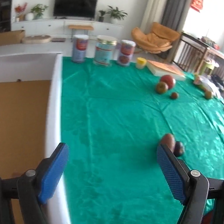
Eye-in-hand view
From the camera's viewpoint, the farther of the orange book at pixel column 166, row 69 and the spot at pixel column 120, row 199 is the orange book at pixel column 166, row 69.
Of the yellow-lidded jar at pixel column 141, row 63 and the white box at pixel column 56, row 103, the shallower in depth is the white box.
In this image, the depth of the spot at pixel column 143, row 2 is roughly 2.210 metres.
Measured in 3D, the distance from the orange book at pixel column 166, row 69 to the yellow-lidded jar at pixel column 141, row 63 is 0.141 metres.
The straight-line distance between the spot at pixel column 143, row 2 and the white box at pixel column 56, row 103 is 3.150 metres.
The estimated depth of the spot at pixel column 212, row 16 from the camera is 1.819 metres.
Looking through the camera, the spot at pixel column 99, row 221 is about 0.177 metres away.
